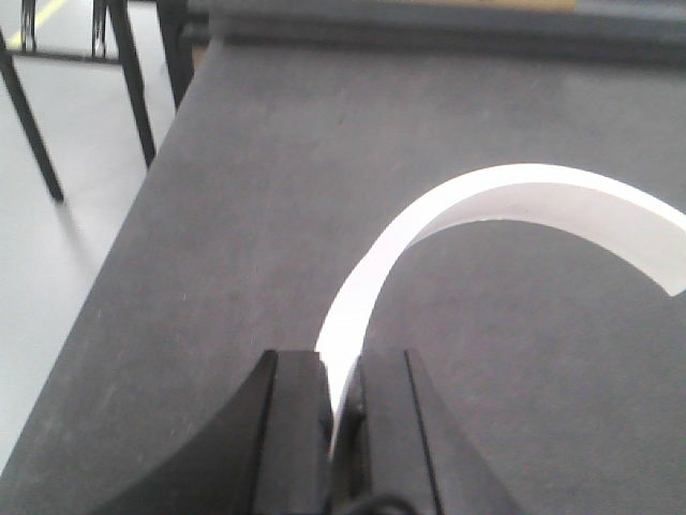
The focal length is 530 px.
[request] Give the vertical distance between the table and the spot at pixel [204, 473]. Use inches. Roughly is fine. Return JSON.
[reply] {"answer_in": 12}
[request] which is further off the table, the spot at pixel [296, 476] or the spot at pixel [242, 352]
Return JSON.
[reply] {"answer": "spot at pixel [296, 476]"}
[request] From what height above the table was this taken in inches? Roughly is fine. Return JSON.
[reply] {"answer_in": 15}
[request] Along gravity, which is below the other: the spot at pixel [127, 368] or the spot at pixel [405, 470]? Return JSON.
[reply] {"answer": "spot at pixel [127, 368]"}
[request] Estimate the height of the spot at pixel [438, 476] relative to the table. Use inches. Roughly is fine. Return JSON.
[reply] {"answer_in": 12}
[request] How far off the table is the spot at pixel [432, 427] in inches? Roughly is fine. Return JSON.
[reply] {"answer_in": 12}
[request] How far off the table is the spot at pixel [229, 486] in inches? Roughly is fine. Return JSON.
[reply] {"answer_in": 12}
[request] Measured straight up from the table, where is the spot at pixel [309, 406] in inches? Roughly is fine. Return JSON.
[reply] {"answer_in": 12}
